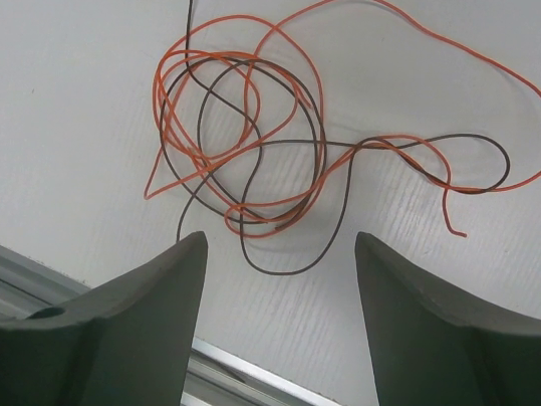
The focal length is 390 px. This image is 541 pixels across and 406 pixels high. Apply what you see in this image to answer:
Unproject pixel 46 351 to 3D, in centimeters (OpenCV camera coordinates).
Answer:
(-2.9, 1.9, 5.2)

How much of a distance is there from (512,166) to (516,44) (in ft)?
0.240

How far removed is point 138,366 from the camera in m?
0.083

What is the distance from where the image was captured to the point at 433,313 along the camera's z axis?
76 millimetres

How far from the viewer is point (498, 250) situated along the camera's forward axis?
236 mm

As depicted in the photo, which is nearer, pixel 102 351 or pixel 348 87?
pixel 102 351

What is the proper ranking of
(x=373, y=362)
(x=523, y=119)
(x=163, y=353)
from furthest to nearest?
(x=523, y=119) → (x=373, y=362) → (x=163, y=353)

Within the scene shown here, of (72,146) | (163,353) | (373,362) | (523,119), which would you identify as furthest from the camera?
(72,146)

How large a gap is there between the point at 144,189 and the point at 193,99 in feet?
0.234

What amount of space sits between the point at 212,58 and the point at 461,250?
204 mm

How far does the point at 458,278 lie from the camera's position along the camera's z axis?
0.241 meters

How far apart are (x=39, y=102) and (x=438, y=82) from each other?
279 millimetres

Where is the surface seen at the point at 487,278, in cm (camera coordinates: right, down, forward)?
(13.4, 4.7, 23.8)

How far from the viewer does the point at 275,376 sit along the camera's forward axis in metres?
0.267

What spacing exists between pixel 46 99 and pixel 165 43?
0.100 m

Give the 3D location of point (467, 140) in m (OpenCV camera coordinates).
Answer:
(0.121, -0.039, 0.237)

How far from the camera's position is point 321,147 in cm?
25.3

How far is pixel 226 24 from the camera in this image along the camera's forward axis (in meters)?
0.262

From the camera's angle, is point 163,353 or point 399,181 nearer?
point 163,353

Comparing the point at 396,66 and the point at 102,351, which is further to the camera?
the point at 396,66

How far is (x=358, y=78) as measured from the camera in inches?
9.75

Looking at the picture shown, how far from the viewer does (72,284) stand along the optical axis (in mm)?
293

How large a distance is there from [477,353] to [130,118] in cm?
26.9
